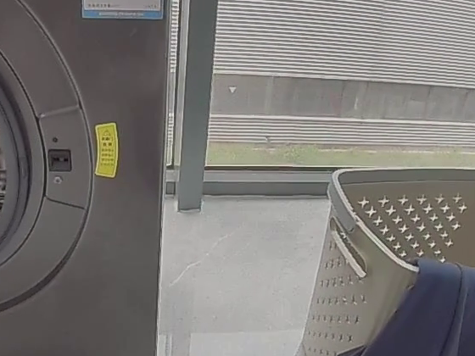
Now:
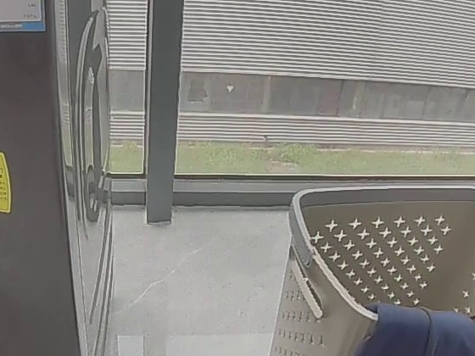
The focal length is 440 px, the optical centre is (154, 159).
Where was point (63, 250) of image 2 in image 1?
[156, 214]
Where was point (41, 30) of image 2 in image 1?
[159, 19]
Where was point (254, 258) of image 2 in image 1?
[281, 242]
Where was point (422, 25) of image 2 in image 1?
[432, 25]
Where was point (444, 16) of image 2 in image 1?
[452, 16]
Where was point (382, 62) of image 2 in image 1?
[394, 59]
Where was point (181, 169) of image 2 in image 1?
[209, 161]
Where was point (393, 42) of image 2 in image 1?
[405, 41]
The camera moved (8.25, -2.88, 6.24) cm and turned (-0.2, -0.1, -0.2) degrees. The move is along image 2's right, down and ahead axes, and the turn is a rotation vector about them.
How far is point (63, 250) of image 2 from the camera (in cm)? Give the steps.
In image 1: (156, 214)
Lens distortion: small
With the camera's turn undone = (156, 214) rotated by (0.2, 0.1, 0.2) degrees = (157, 212)
Disparity in x = 157 − 63 = 94 px
Pixels from centre = 157 − 154 = 3 px
Depth = (focal length × move right − pixels from centre × move ahead) ÷ disparity = (440 × 8.25 − 3 × 6.24) ÷ 94 = (3630 − 18.72) ÷ 94 = 3611.28 ÷ 94 = 38.4 cm
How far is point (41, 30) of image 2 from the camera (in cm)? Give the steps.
In image 1: (159, 19)
Lens distortion: too large to triangulate
Estimated depth ≈ 29.1 cm
